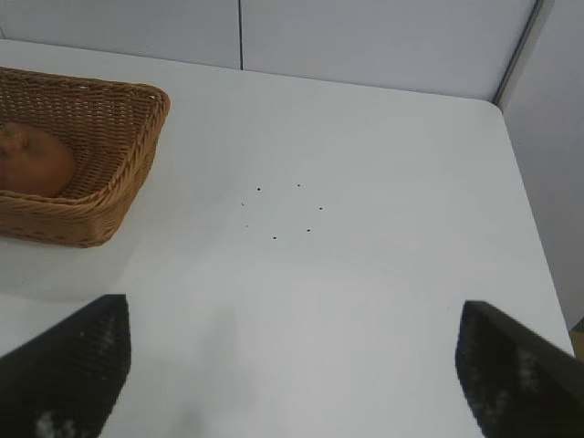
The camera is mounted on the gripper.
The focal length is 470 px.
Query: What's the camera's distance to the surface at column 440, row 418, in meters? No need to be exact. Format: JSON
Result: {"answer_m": 0.36}
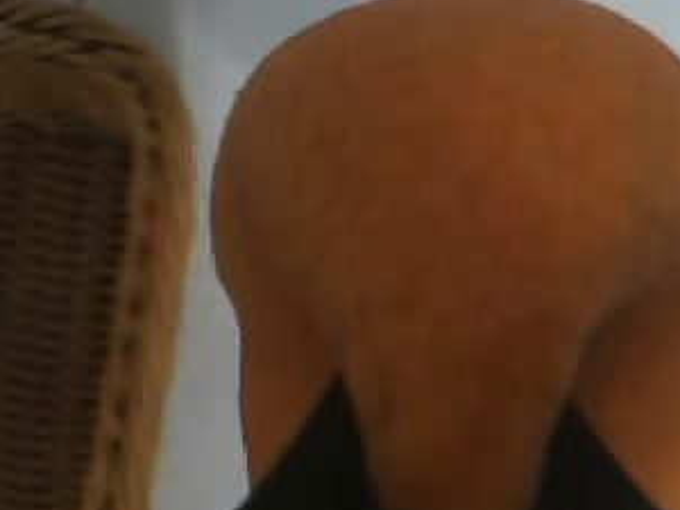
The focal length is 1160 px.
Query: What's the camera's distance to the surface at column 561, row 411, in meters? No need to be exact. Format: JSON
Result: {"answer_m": 0.10}
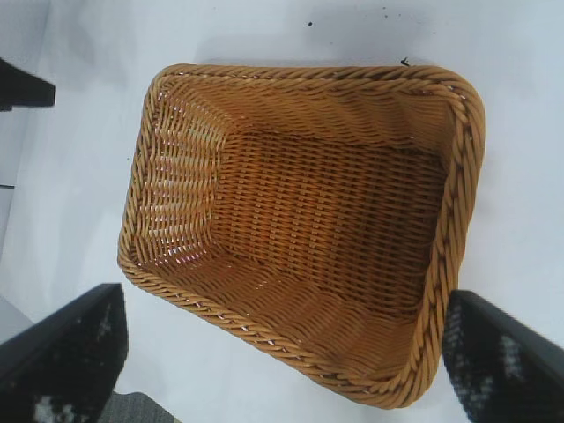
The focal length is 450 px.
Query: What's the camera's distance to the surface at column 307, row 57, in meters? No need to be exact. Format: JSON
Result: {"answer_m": 0.40}
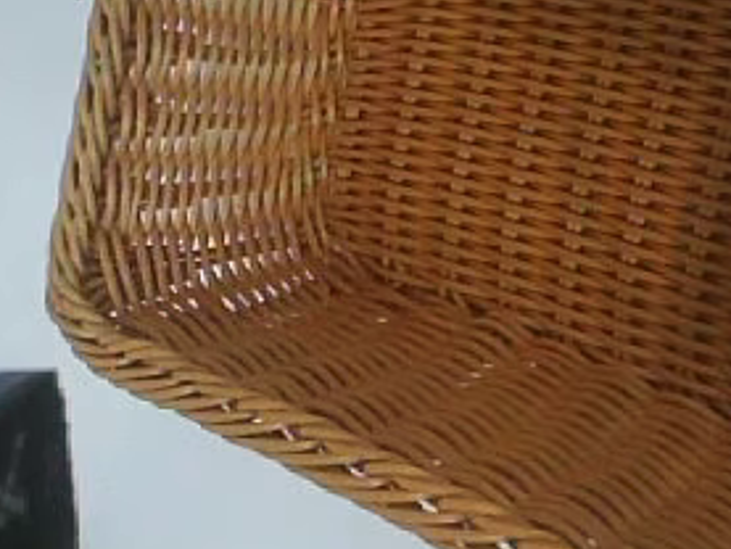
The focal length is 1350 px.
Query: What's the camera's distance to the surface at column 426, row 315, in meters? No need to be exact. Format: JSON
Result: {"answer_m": 0.40}
